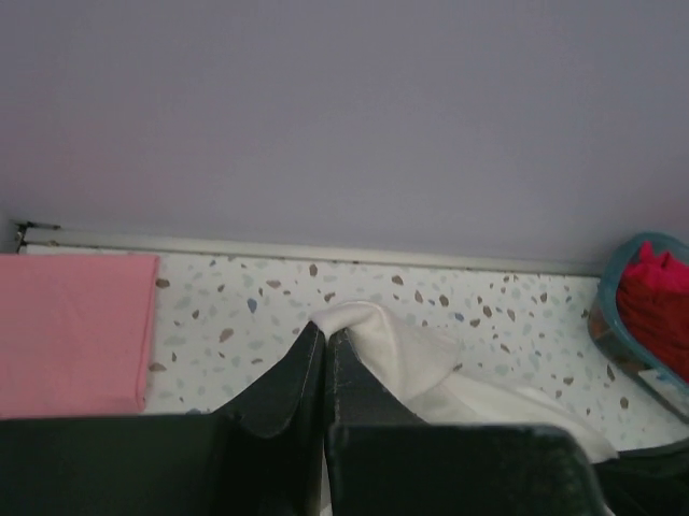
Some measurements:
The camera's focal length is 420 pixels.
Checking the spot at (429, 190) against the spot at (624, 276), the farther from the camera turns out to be the spot at (624, 276).
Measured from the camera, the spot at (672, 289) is 643 millimeters away.
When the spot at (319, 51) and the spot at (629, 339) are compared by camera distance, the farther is the spot at (629, 339).
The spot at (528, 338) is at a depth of 640 millimeters.
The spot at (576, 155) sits 508 millimeters from the camera.
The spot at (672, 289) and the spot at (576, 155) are 313 millimeters apart.
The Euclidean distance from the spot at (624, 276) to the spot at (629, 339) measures 115 millimeters.
